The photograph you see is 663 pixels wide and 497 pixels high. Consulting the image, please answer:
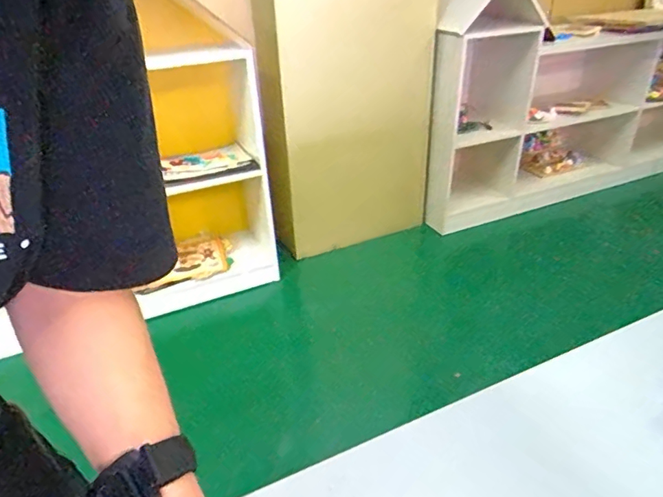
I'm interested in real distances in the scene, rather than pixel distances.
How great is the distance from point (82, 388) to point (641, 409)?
49.1cm

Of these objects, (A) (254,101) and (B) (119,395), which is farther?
(A) (254,101)

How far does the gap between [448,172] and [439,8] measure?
2.441ft

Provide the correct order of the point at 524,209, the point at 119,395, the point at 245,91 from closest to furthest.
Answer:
the point at 119,395, the point at 245,91, the point at 524,209

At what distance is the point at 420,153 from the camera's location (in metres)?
2.480

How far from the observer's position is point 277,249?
82.64 inches

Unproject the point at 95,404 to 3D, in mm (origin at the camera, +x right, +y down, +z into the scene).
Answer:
(-143, 95, 300)

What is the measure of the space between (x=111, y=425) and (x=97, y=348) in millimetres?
47

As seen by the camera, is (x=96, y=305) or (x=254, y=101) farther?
(x=254, y=101)

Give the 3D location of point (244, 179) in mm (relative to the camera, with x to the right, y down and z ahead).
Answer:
(-346, -275, 1959)

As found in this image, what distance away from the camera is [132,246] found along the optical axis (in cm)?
34.2

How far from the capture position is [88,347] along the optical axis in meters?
0.304

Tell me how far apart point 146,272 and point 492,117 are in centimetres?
222.4

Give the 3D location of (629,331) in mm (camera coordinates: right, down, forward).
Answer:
(350, 98, 577)

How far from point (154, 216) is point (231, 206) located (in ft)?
5.876

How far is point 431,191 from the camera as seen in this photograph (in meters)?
2.553

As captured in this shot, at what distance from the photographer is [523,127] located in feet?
7.789

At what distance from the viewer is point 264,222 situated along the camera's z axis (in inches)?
81.15

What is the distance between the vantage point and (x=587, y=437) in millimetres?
480

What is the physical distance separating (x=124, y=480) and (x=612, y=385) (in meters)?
0.459

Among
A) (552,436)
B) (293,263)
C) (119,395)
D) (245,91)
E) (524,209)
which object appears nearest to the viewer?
(119,395)

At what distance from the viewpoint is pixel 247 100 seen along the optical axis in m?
1.895
